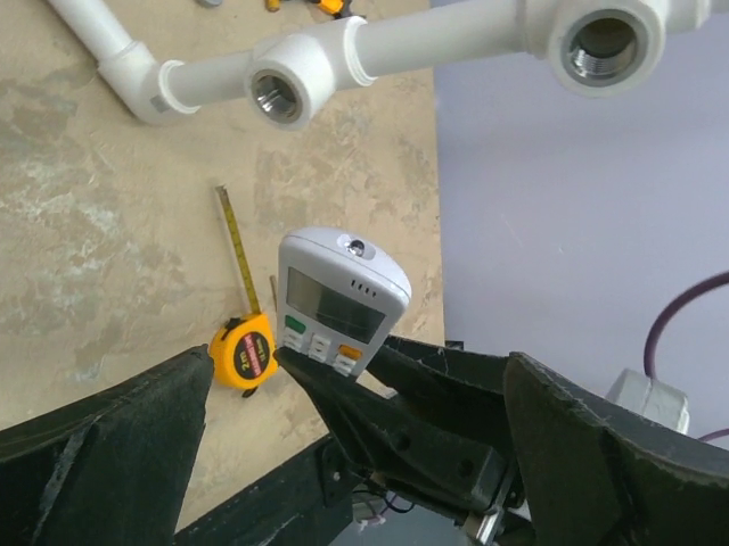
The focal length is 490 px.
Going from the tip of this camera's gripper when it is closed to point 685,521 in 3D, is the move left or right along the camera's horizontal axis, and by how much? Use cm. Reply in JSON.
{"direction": "right", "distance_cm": 4.3}

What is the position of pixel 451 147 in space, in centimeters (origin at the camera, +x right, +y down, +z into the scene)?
(14.4, -20.7, 80.1)

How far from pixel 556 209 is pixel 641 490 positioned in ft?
2.338

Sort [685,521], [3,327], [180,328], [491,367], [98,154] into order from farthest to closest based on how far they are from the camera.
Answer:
[180,328], [98,154], [3,327], [491,367], [685,521]

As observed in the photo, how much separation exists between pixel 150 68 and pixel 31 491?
307mm

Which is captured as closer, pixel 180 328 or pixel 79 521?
pixel 79 521

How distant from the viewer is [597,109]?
67.6 centimetres

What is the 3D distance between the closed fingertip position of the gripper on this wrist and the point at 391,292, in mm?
23

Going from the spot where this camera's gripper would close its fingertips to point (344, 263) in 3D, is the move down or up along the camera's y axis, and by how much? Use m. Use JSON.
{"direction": "up", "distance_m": 0.029}

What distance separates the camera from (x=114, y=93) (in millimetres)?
333

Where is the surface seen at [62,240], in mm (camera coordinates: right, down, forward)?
(-185, -20, 306)

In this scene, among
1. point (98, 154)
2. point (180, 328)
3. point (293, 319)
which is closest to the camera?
point (293, 319)

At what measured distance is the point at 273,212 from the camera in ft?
1.514

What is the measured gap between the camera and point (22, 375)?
289 millimetres

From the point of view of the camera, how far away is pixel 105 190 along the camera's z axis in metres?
0.328

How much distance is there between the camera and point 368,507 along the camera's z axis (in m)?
0.596

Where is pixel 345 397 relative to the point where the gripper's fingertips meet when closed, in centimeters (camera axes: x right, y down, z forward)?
(-0.7, 3.3, 8.3)

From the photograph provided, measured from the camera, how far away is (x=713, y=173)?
2.007 ft

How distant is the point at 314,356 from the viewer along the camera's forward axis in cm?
23.1

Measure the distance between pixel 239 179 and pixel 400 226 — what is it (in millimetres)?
285

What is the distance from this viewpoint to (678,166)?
2.072 ft

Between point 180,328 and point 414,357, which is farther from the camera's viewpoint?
point 180,328

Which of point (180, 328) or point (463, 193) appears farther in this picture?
point (463, 193)

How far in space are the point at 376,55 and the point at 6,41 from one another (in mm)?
213

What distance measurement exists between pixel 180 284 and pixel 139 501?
29.7 cm

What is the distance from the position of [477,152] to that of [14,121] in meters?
0.634

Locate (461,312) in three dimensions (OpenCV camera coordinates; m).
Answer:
(0.167, 0.067, 0.832)
